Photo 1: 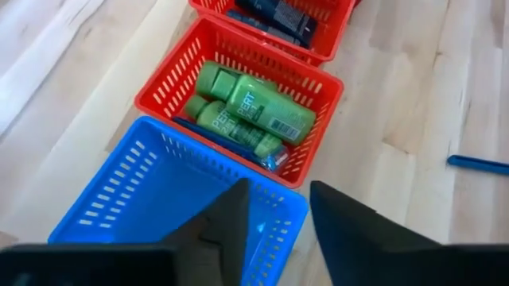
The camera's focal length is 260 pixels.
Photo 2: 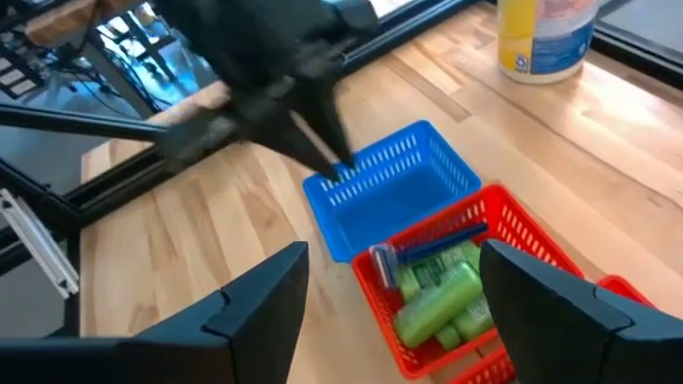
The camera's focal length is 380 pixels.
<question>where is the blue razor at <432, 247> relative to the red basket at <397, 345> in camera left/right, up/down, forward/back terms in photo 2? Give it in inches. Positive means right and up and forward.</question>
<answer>1.4, 2.6, 2.3</answer>
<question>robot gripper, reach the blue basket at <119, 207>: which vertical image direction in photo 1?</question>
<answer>down</answer>
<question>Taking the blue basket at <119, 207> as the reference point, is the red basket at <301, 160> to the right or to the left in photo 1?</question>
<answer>right</answer>
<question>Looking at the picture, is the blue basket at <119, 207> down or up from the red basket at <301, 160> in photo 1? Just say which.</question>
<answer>down</answer>
